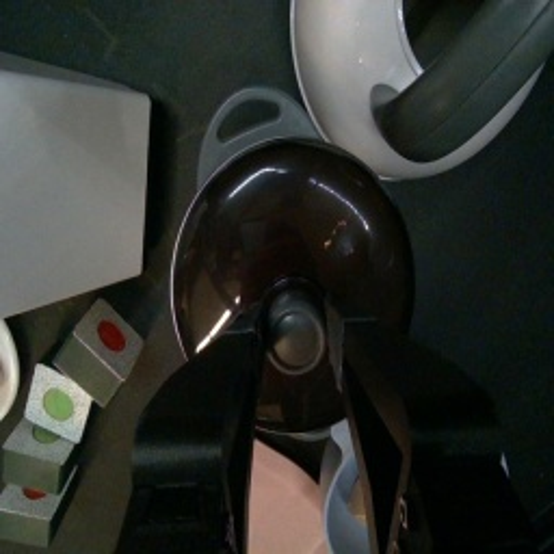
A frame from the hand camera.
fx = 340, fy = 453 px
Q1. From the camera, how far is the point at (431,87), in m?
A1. approx. 0.105 meters

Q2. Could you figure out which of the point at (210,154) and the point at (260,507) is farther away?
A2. the point at (260,507)

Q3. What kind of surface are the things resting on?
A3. A dark, plain surface

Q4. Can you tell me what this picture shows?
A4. A black gripper reaches over a round, shiny lid with a knob, with small blocks marked with coloured ovals, a pale box-like object and a white rounded object with a dark handle nearby.

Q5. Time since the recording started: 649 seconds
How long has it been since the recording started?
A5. 649 seconds

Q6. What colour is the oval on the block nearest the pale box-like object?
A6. The oval is red.

